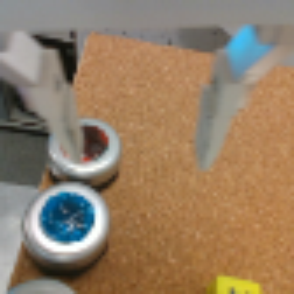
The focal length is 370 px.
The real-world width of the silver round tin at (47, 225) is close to 6.4 centimeters.
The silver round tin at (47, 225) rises 4.5 centimeters from the work surface.
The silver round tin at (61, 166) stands 4.0 centimeters high.
